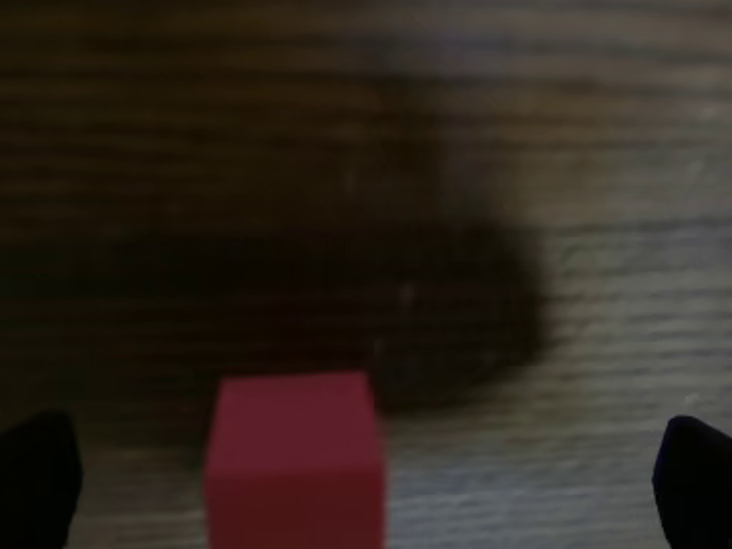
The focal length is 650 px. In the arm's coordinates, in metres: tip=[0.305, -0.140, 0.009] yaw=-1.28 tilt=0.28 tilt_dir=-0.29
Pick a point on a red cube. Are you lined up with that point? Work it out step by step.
Red cube: pixel (296, 477)
Going straight down, the gripper lands at: (361, 455)
Error right in the picture ≈ -0.010 m
Error up in the picture ≈ 0.001 m
Picture right, in the arm's axes = (cos(yaw), sin(yaw)) = (cos(-1.28), sin(-1.28)) = (0.287, -0.958)
Picture up, in the arm's axes = (-sin(yaw), cos(yaw)) = (0.958, 0.287)
Move = error right × picture right + error up × picture up = -0.010 × (0.287, -0.958) + 0.001 × (0.958, 0.287) = (-0.002, 0.010) m
Goal = tip + move = (0.305, -0.140) + (-0.002, 0.010) = (0.303, -0.130) m
Length of the move = √((-0.002)² + 0.010²) = 0.010 m
Lined up (within 0.02 m)? 0.010 < 0.02, so yes
